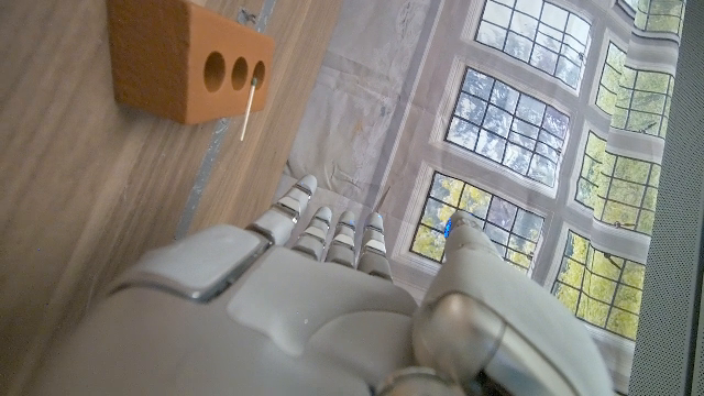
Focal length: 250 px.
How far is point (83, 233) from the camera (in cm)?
13.6
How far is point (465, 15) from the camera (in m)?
0.554
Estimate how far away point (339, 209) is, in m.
0.494
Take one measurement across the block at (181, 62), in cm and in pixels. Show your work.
Physical size ≈ 10.3 cm
Opposite edges: (111, 62), (272, 62)
Apparent size = 272 - 111 = 161 px
